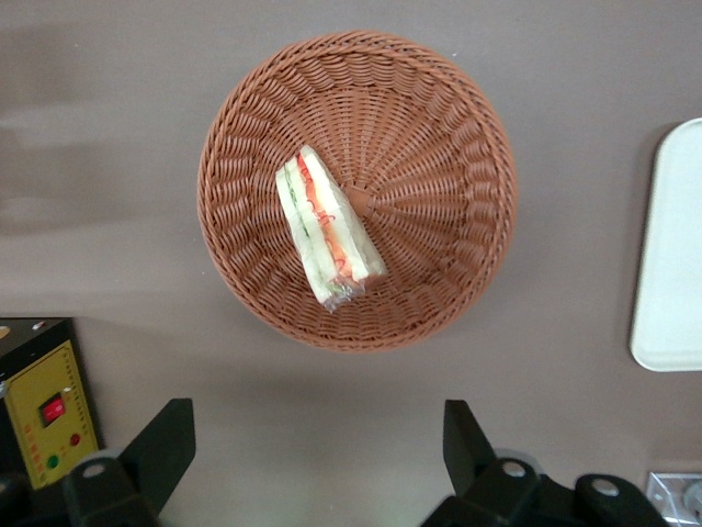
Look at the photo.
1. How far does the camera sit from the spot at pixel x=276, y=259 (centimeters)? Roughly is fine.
46
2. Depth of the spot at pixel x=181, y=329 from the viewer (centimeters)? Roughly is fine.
50
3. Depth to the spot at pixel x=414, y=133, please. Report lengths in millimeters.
405
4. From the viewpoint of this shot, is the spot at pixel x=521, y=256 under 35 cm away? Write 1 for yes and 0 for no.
0
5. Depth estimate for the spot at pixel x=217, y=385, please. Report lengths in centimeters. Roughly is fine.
52
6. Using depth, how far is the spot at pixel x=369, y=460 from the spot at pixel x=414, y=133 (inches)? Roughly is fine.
16
